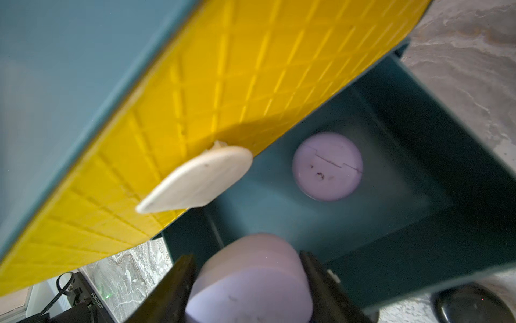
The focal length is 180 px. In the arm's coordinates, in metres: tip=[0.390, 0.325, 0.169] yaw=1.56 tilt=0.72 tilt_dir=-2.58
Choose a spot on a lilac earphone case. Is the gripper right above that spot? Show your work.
Lilac earphone case: pixel (248, 279)
Going straight down, the gripper lands at: (248, 262)
Offset right in the image ≈ 0.013 m
Offset up in the image ≈ 0.006 m, after correcting for the viewing angle (in raw pixels, the point is below the landing spot)
Image right, in the arm's axes = (cos(yaw), sin(yaw)) = (cos(1.56), sin(1.56)) = (0.011, 1.000)
Image up, in the arm's axes = (-sin(yaw), cos(yaw)) = (-1.000, 0.011)
Move = offset right × image right + offset up × image up = 0.013 × (0.011, 1.000) + 0.006 × (-1.000, 0.011) = (-0.006, 0.013) m
New position = tip + move = (0.390, 0.325) + (-0.006, 0.013) = (0.384, 0.338) m
Distance to move = √((-0.006)² + 0.013²) = 0.014 m
Lined up (within 0.02 m)? 0.014 < 0.02, so yes
